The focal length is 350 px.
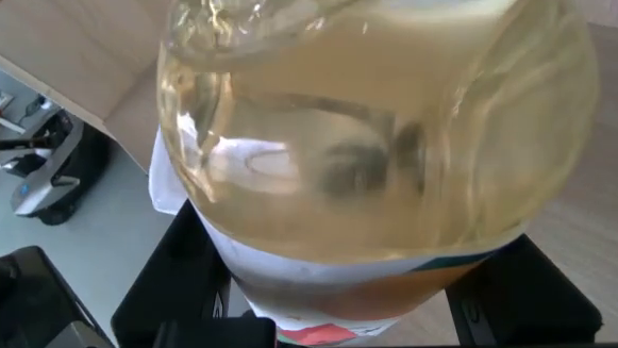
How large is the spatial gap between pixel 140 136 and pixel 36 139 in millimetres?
1460

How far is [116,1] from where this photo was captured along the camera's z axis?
630mm

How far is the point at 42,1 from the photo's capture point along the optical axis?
0.560 metres

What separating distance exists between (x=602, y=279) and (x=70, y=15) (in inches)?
32.64

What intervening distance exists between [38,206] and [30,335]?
1.482 meters

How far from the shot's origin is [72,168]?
1.656 m

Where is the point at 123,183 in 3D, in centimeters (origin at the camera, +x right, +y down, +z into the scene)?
(-96.6, 4.9, 176.2)

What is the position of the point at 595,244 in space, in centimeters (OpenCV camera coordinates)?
(25.7, 6.3, 31.9)

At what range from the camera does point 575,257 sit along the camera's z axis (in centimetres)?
32.0

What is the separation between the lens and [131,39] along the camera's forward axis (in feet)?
2.229

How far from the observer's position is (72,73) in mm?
636

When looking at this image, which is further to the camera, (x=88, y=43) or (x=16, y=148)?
(x=16, y=148)

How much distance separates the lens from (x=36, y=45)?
0.579 meters

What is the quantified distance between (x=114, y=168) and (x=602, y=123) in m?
2.020

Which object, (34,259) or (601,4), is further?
(34,259)

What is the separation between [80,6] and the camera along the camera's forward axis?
0.598 metres

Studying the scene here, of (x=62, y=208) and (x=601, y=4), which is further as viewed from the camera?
(x=62, y=208)

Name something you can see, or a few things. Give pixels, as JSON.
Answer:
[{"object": "bottle", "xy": [382, 138]}]
